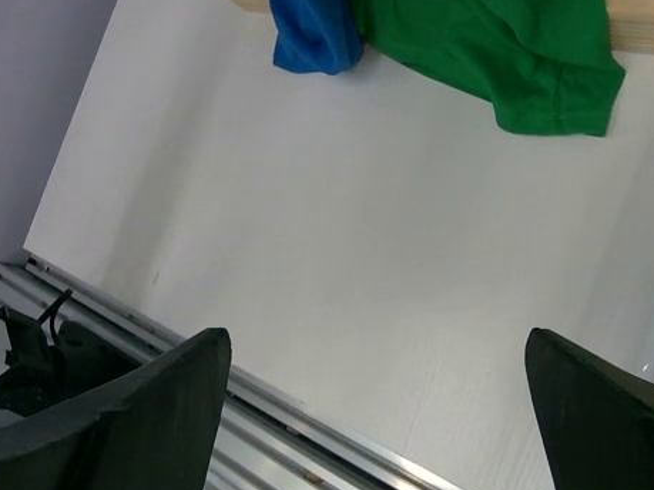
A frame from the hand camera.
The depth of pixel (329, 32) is 45.9 centimetres.
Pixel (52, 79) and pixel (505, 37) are 66.7 centimetres apart.
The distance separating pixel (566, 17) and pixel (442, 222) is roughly 17.6 centimetres.
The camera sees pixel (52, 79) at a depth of 82.9 centimetres.
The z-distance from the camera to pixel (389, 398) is 45.0 centimetres.
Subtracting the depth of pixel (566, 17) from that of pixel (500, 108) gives 6.1 centimetres.
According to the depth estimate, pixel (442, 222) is 45.7 centimetres from the camera.
